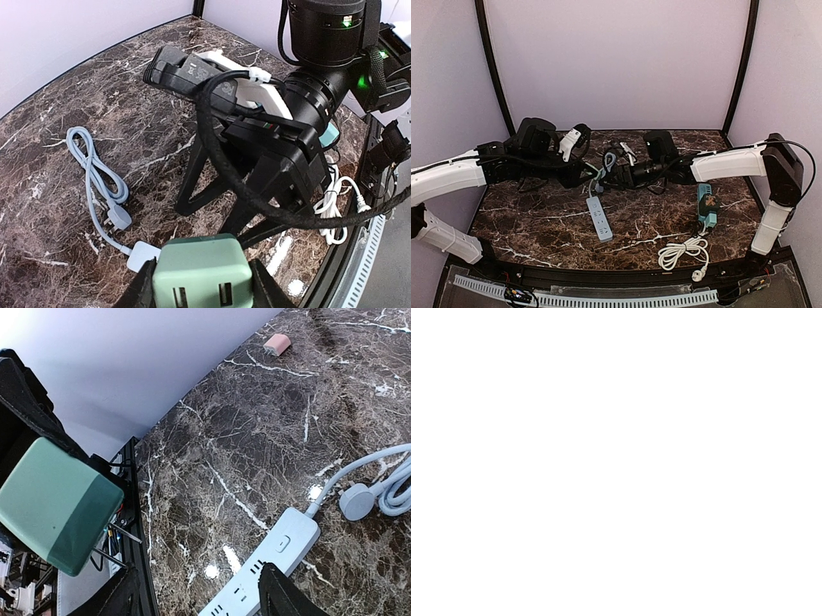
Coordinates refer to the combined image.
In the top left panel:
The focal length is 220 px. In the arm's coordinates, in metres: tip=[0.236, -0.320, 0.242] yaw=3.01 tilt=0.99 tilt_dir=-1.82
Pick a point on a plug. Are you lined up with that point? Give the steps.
Plug: pixel (119, 217)
Going straight down, the gripper lands at: (205, 271)
Offset right in the picture ≈ -0.084 m
Offset up in the picture ≈ 0.074 m
Picture right, in the arm's axes = (cos(yaw), sin(yaw)) = (cos(3.01), sin(3.01)) = (-0.991, 0.131)
Picture up, in the arm's axes = (-sin(yaw), cos(yaw)) = (-0.131, -0.991)
Move = offset right * picture right + offset up * picture up = -0.084 * (-0.991, 0.131) + 0.074 * (-0.131, -0.991) = (0.074, -0.084) m
Goal = tip + move = (0.236, -0.320) + (0.074, -0.084) = (0.310, -0.404) m
Distance to move = sqrt(0.074^2 + (-0.084)^2) = 0.112 m
Lined up (within 0.02 m)? 0.112 >= 0.02, so no
